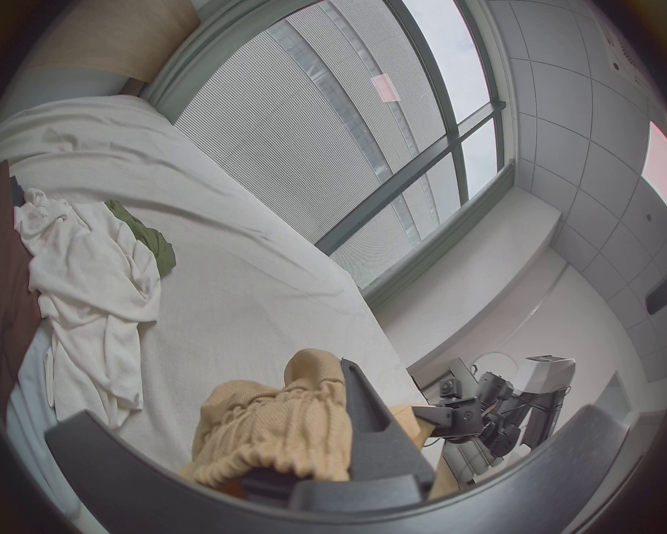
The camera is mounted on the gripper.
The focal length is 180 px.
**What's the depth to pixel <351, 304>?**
Approximately 106.1cm.

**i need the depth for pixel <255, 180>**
Roughly 102.9cm.

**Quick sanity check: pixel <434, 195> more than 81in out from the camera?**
No.

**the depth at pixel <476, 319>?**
Its depth is about 169.8cm.

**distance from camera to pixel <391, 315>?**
Pixel <391, 315> sits about 205.1cm away.

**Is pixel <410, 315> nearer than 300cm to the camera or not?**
Yes.

